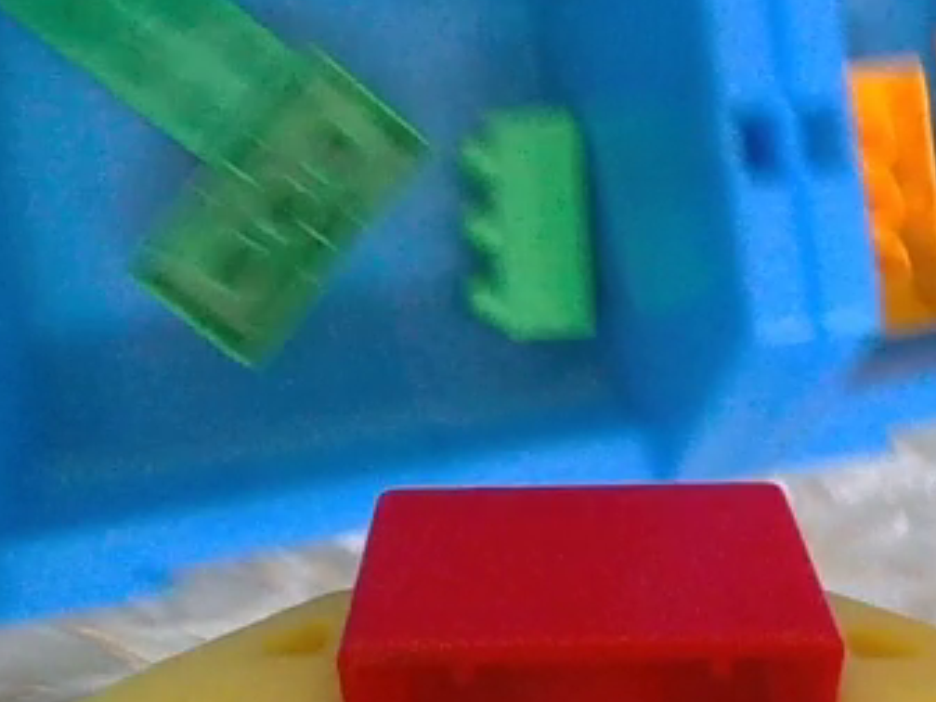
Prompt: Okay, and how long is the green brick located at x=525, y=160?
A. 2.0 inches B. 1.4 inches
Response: A

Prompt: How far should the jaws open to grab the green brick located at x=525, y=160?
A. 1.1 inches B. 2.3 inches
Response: A

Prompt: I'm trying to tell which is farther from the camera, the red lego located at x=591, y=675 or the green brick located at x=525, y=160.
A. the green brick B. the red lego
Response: A

